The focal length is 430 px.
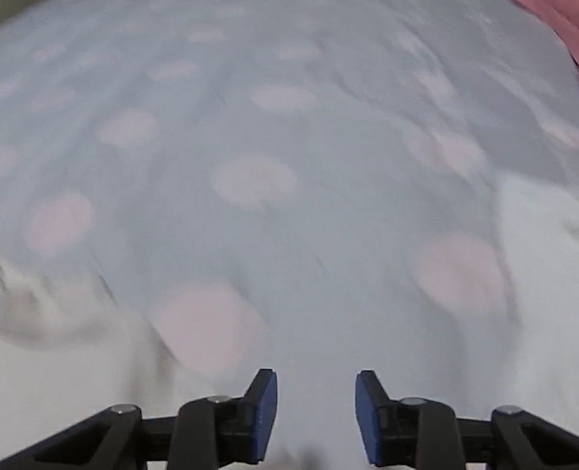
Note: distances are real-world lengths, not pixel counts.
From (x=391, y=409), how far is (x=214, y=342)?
17.6 cm

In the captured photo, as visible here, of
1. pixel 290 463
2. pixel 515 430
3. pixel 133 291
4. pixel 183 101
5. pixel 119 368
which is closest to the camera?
pixel 515 430

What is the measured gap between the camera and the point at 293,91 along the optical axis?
1.573 feet

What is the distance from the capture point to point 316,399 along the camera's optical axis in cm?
22.7

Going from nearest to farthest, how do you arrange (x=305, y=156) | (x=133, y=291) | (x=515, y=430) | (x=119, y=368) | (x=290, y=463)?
(x=515, y=430) → (x=290, y=463) → (x=119, y=368) → (x=133, y=291) → (x=305, y=156)

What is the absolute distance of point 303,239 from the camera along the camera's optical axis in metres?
0.313

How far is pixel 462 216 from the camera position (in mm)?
324

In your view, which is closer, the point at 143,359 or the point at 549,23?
the point at 143,359

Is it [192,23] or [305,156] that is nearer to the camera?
[305,156]

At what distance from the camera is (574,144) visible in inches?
16.04

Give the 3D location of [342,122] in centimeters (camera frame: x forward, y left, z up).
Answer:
(42.5, -5.1, 11.2)

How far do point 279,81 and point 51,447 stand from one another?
48.4 centimetres

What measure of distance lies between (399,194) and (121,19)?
750 mm

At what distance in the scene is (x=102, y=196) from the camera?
362 mm

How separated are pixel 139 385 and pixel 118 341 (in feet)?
0.109

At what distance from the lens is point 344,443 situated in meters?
0.207

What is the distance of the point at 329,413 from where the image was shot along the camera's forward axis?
0.724 ft

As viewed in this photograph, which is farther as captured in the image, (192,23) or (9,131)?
(192,23)

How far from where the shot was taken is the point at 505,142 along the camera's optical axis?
0.400 metres

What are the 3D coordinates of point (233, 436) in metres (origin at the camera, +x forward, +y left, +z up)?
(0.088, 0.013, -0.043)

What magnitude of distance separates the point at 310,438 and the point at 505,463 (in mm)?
159

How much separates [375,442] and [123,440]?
0.054 metres

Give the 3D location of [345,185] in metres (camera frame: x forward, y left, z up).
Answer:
(0.355, -0.045, 0.041)
